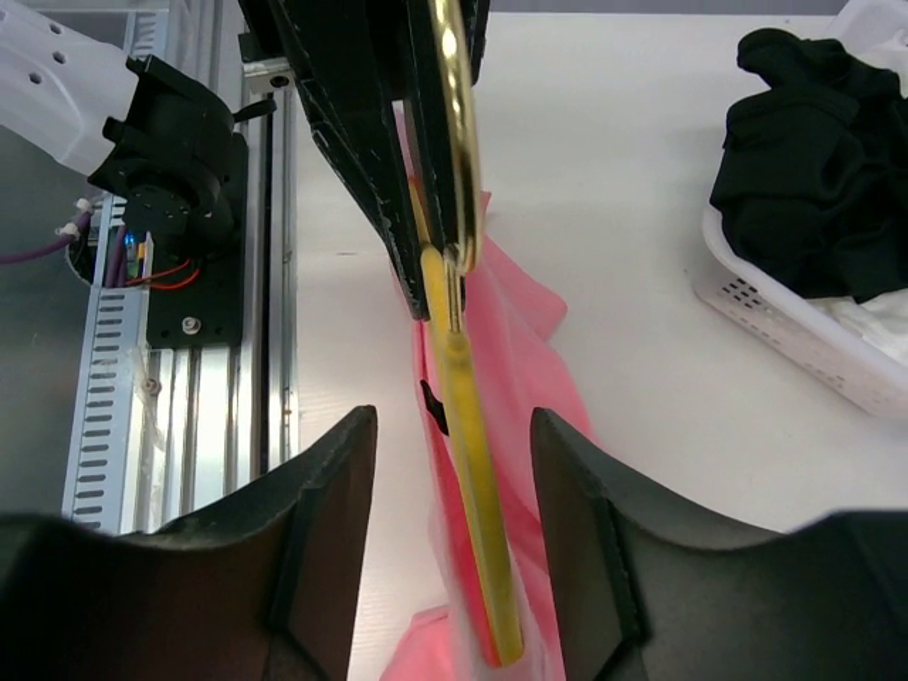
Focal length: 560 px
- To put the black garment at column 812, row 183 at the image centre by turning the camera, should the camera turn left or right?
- Right
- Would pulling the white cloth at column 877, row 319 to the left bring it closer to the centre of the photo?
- Yes
